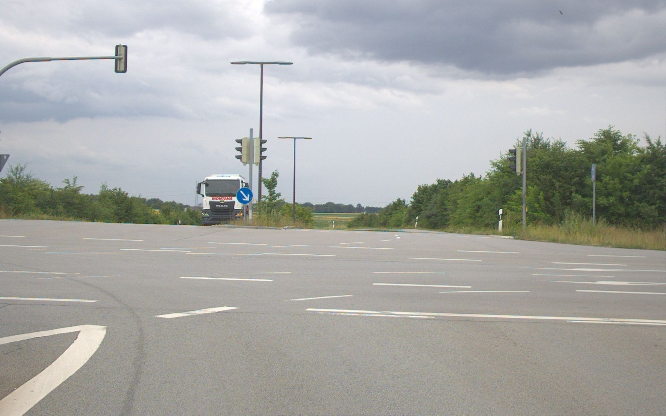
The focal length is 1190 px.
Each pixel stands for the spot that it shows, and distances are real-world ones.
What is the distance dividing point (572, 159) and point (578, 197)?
9.02 feet

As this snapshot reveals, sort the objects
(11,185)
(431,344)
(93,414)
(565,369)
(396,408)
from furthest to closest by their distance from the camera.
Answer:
(11,185)
(431,344)
(565,369)
(396,408)
(93,414)

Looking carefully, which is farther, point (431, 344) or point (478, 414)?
point (431, 344)

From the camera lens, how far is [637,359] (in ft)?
35.9

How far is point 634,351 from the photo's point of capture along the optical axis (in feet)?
37.7

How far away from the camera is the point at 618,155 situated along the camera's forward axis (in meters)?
49.4

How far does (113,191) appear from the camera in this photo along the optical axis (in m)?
75.5

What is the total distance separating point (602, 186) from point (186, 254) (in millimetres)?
28115

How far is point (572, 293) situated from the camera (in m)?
17.4

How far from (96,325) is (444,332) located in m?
3.62

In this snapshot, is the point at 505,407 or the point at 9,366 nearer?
the point at 505,407

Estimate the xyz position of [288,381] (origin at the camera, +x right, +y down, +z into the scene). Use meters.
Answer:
(-0.33, 1.38, 9.28)

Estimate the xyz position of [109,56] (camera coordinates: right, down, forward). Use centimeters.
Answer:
(-821, -542, 4411)

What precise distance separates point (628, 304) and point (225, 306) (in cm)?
551

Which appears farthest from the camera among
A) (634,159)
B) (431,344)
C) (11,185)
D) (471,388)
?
(11,185)

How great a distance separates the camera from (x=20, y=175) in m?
57.7

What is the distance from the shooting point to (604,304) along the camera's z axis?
1593 cm

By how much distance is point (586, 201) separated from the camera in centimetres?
4740

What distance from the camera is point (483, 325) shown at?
13.4 metres

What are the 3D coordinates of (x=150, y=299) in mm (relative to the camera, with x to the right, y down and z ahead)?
(-2277, 1191, 14963)

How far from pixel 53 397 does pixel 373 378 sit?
8.39ft

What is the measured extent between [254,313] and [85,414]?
5879mm
